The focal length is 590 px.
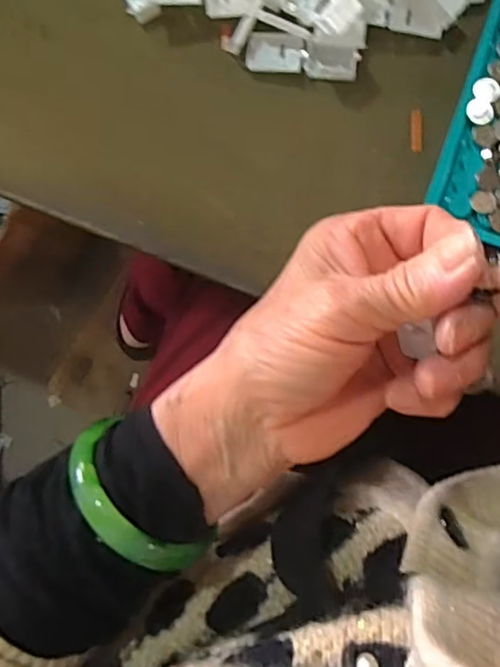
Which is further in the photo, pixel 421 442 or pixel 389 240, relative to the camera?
pixel 421 442

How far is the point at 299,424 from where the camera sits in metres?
0.223

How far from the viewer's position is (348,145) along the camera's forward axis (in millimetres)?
291

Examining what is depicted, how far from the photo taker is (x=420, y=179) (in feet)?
0.955

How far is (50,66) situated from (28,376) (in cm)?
81.9

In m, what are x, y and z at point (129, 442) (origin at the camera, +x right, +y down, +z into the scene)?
(-0.048, 0.042, 0.252)

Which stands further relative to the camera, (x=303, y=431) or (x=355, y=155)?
(x=355, y=155)

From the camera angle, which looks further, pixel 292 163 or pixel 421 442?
pixel 421 442

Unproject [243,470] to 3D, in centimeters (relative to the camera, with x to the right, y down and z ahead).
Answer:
(-0.2, 5.1, 24.1)

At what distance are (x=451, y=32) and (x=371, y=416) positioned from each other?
0.203 meters

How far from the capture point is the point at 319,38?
0.277 metres

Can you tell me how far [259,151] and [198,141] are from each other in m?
0.033

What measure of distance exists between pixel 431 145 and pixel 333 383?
151 mm

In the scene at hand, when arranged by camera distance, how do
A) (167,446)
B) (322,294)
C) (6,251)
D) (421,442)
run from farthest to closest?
1. (6,251)
2. (421,442)
3. (167,446)
4. (322,294)

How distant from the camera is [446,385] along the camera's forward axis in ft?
0.682

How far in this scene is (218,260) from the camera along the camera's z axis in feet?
0.988

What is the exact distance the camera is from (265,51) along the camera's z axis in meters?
0.288

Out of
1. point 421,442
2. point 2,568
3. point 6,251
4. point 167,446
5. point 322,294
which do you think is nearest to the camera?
point 322,294

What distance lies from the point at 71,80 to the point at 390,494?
28.0cm

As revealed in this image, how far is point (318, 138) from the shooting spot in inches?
11.51

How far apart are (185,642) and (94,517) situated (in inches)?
3.68

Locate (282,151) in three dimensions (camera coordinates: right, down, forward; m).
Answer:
(0.017, -0.094, 0.295)

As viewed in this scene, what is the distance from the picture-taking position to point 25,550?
267 millimetres
